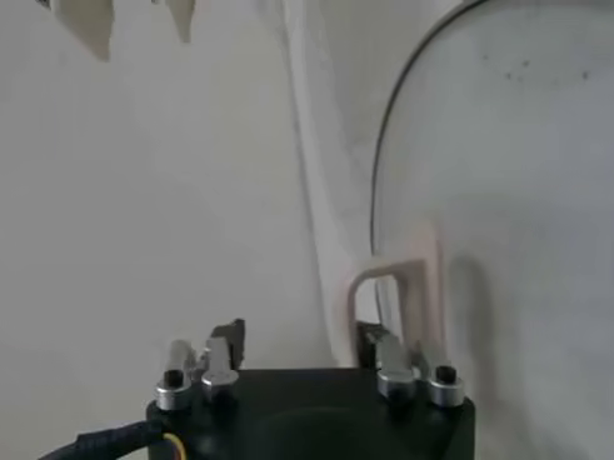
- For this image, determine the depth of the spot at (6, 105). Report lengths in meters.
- I'd say 0.535 m.
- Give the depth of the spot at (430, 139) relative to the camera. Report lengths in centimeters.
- The depth is 23.6 cm.
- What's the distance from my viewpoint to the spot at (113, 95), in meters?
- Estimated at 0.562 m.
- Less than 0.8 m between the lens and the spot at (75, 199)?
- yes
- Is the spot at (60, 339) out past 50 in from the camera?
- no
